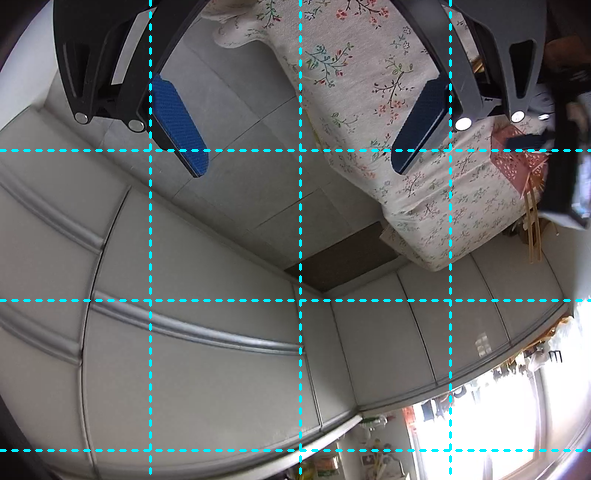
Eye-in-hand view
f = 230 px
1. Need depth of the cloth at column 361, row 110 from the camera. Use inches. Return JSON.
{"answer_in": 8.3}
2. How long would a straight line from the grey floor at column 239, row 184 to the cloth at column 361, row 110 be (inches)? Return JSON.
{"answer_in": 19.0}
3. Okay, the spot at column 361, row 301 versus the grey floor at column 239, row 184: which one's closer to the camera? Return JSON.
{"answer": "grey floor at column 239, row 184"}
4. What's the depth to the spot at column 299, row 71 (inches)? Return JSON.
{"answer_in": 7.1}
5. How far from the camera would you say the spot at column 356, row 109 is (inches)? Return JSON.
{"answer_in": 8.2}
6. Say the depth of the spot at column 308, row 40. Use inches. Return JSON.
{"answer_in": 5.7}
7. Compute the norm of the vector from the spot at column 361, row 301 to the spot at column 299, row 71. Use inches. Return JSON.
{"answer_in": 44.1}
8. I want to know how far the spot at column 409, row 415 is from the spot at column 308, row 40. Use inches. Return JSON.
{"answer_in": 70.6}
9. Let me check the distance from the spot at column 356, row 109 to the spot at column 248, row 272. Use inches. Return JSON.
{"answer_in": 24.9}
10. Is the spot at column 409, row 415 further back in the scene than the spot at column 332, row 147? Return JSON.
{"answer": true}
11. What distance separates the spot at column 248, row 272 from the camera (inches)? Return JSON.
{"answer_in": 29.1}
